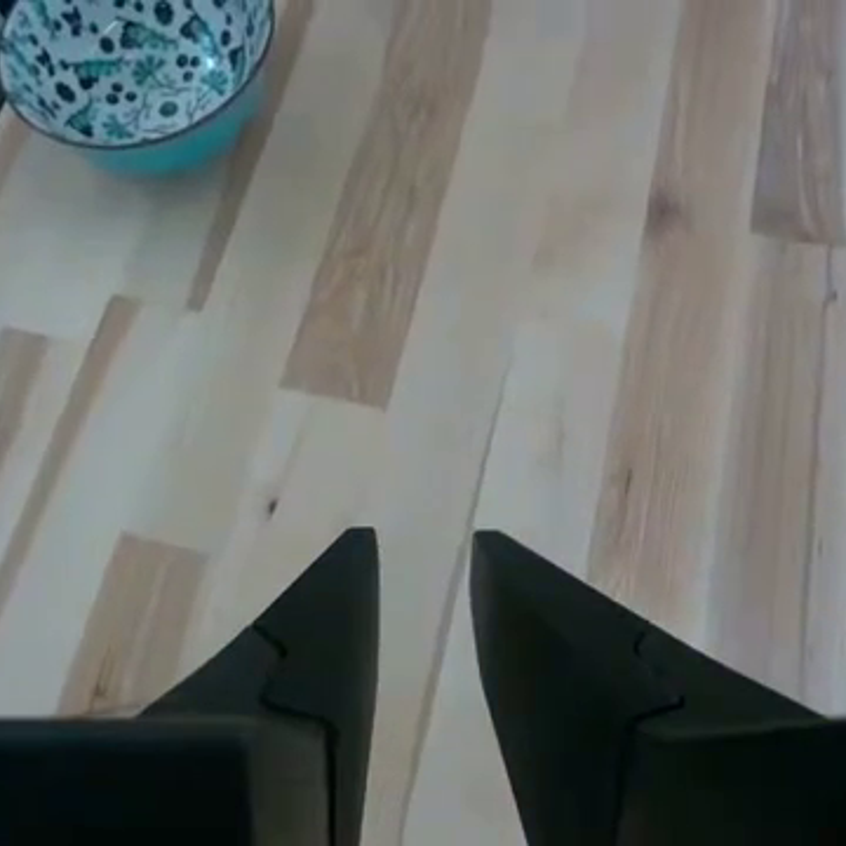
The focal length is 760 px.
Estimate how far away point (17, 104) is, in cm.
30.4
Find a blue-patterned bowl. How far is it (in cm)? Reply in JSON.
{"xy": [125, 71], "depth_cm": 36.0}
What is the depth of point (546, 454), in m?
0.297
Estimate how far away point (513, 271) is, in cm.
32.7
